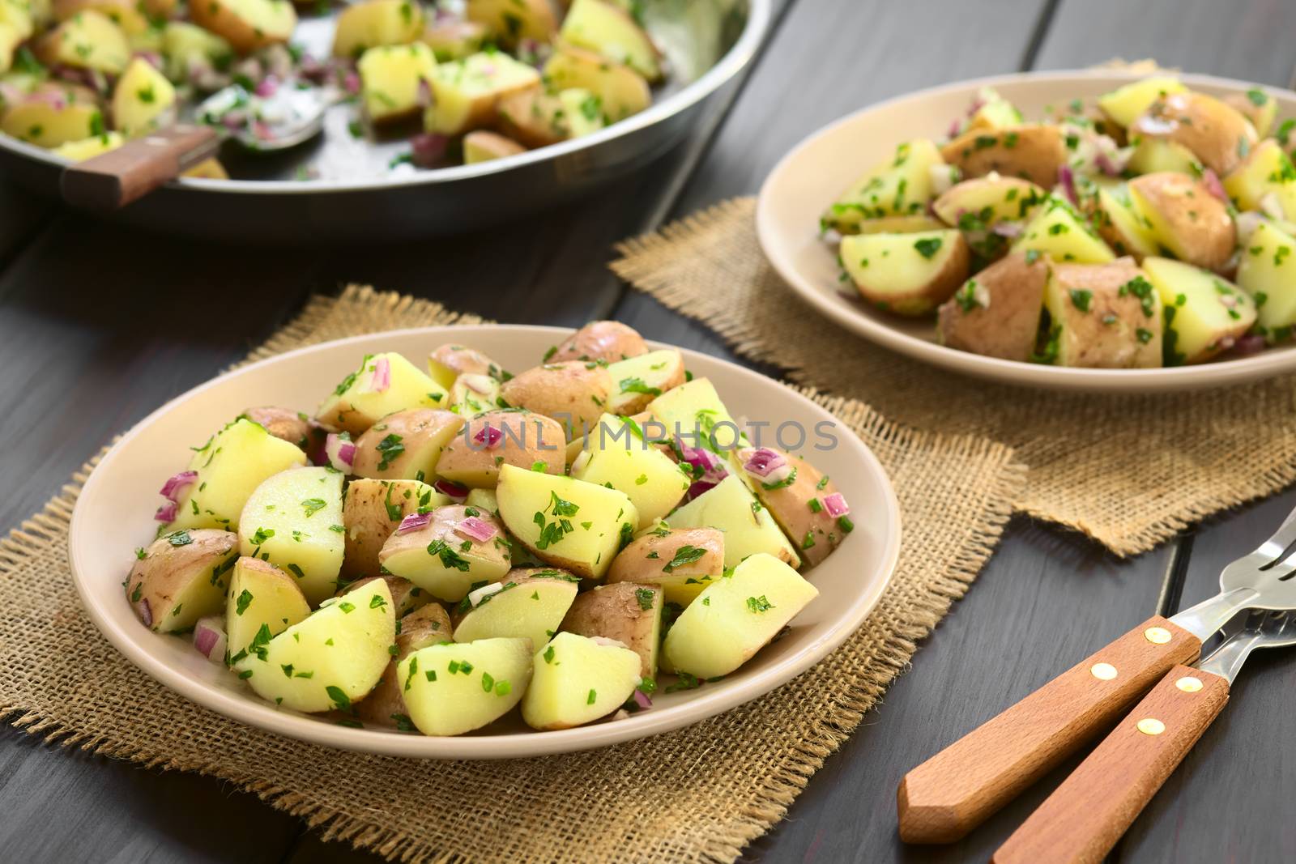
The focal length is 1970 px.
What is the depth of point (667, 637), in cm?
54.5
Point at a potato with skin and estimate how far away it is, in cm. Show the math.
Location: (906, 268)
Edges: (846, 268), (967, 268)
Span in the image = 967 − 846 = 121 px
Physical span ≈ 4.4 cm
Depth = focal length × physical span ÷ span in the image = 1970 × 4.4 ÷ 121 = 71.6 cm
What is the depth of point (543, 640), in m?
0.532
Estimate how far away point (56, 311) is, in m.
0.765
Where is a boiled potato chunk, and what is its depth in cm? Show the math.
Location: (326, 653)
Edges: (257, 693), (394, 615)
Span in the image = √((394 − 257)² + (693 − 615)²) = 158 px
Physical span ≈ 4.2 cm
Depth = focal length × physical span ÷ span in the image = 1970 × 4.2 ÷ 158 = 52.4 cm
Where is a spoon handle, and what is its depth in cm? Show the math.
Location: (136, 168)
Edges: (64, 197), (218, 135)
Span in the image = √((218 − 64)² + (197 − 135)²) = 166 px
Physical span ≈ 6.0 cm
Depth = focal length × physical span ÷ span in the image = 1970 × 6.0 ÷ 166 = 71.2 cm
